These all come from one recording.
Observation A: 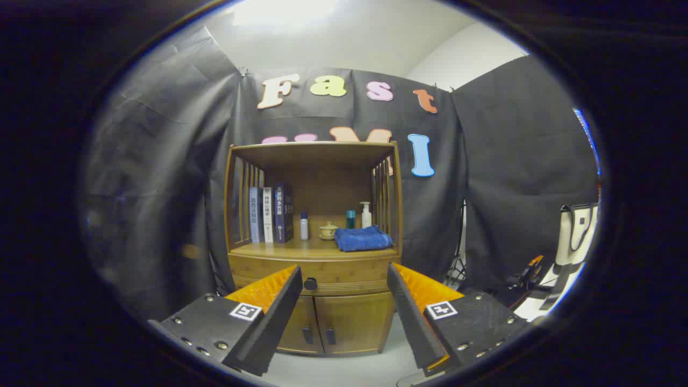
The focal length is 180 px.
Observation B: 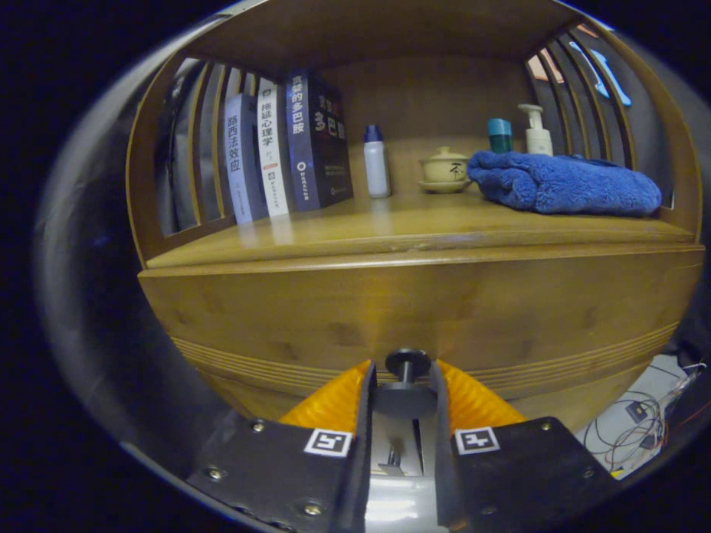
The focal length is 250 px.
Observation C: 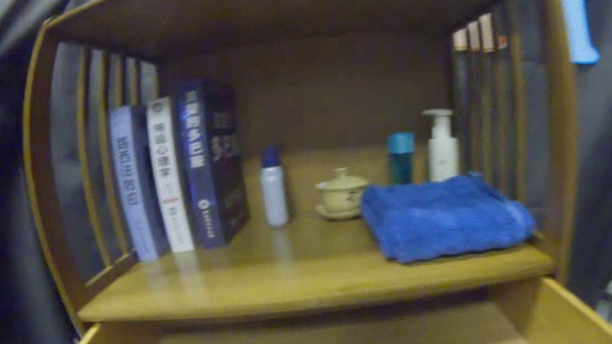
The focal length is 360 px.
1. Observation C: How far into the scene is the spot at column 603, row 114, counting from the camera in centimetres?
64.6 cm
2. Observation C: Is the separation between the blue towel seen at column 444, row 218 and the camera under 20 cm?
No
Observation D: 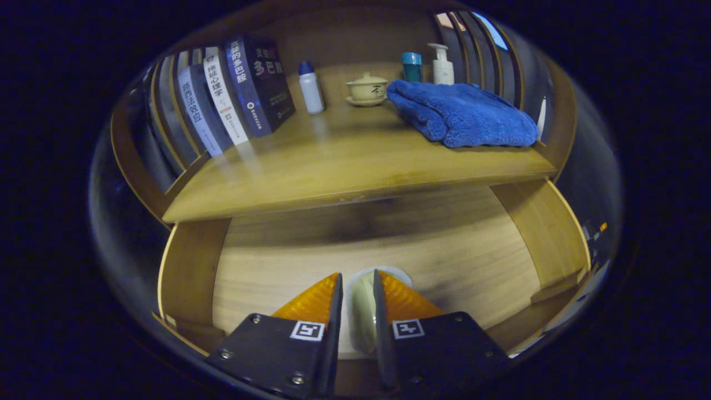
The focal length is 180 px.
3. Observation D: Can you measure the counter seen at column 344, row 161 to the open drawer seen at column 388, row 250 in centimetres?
13.6 cm
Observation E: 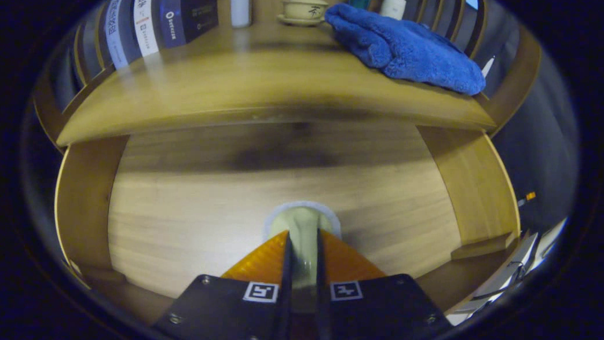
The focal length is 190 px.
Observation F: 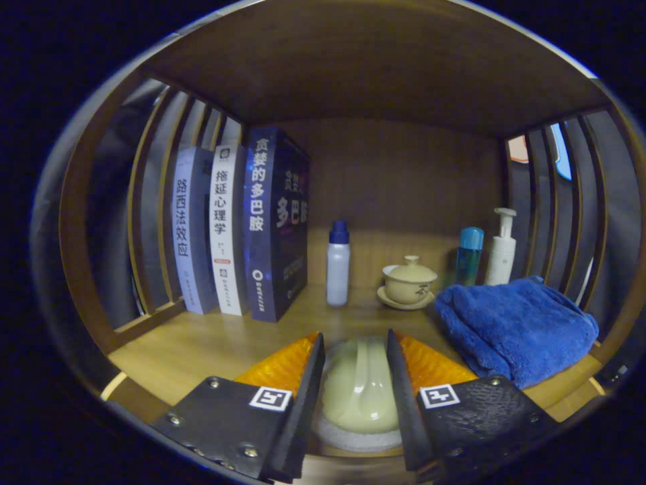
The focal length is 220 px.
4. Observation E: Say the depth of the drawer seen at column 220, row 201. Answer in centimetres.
19.4 cm
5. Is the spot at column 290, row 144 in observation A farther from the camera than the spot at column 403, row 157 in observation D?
Yes
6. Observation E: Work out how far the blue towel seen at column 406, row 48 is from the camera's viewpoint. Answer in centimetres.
10.3 cm
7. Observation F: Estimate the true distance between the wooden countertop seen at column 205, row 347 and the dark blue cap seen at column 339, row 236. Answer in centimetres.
24.1 cm
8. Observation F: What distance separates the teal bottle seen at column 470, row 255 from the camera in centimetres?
27.9 cm
